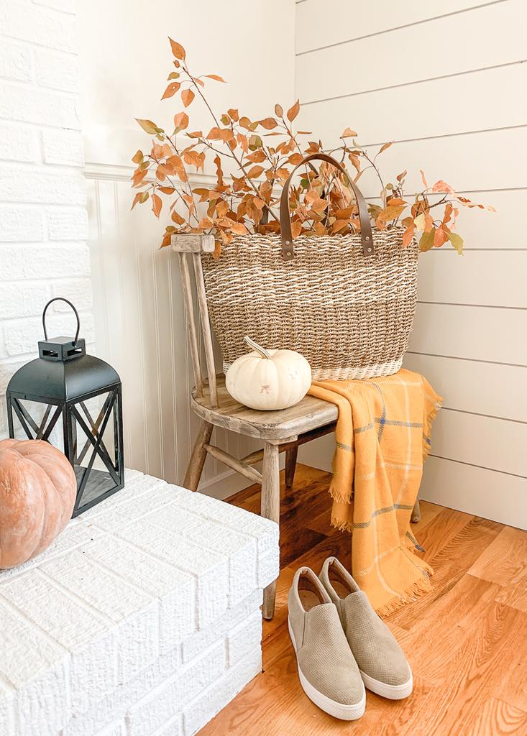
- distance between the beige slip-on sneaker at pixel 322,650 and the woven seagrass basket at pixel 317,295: 2 ft
